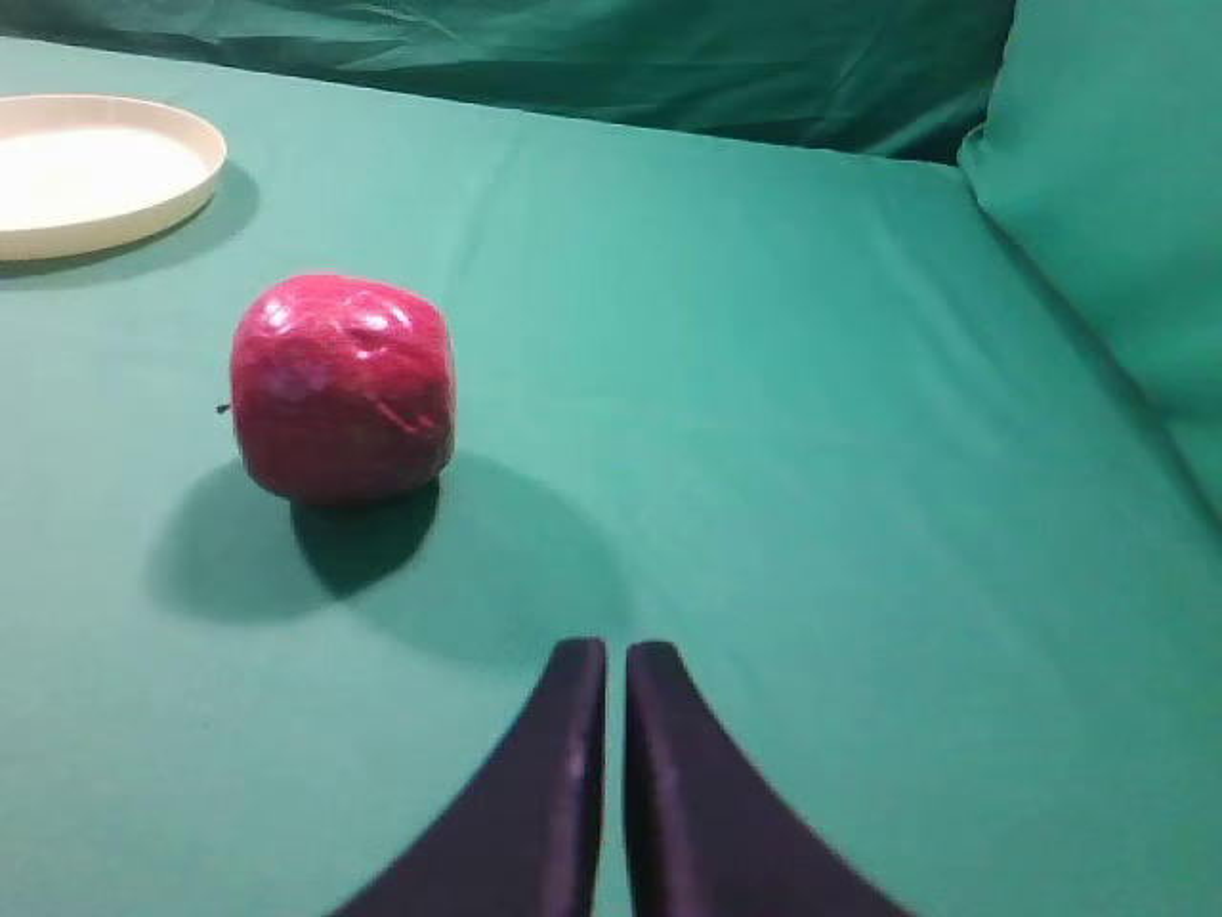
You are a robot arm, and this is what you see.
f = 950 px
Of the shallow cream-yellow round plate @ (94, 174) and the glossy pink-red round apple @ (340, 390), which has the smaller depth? Checking the shallow cream-yellow round plate @ (94, 174) against the glossy pink-red round apple @ (340, 390), the one with less depth is the glossy pink-red round apple.
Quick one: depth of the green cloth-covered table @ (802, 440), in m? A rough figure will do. The z-distance from the camera to the green cloth-covered table @ (802, 440) is 0.40 meters.
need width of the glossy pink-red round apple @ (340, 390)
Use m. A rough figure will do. The true width of the glossy pink-red round apple @ (340, 390) is 0.07 meters.
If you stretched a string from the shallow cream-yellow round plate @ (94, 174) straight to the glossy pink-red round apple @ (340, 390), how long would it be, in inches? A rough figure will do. The vector from the shallow cream-yellow round plate @ (94, 174) to the glossy pink-red round apple @ (340, 390) has a length of 13 inches.
